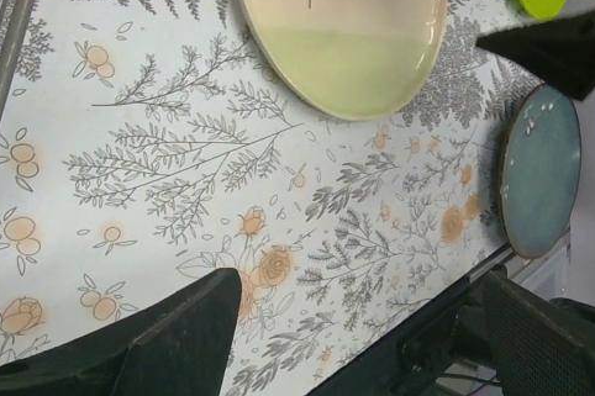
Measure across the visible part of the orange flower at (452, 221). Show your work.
Actual size ≈ 3.6 cm
Edge pixels: (452, 207), (452, 242)
Size in pixels = 242 - 207 = 35 px
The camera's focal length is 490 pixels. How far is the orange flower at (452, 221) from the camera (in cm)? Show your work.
Depth = focal length · actual size / size in pixels = 490 · 3.6 / 35 = 50.4 cm
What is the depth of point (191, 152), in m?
0.291
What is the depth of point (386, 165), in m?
0.418
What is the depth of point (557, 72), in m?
0.312
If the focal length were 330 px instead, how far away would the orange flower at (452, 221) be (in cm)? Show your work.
Depth = focal length · actual size / size in pixels = 330 · 3.6 / 35 = 33.9 cm
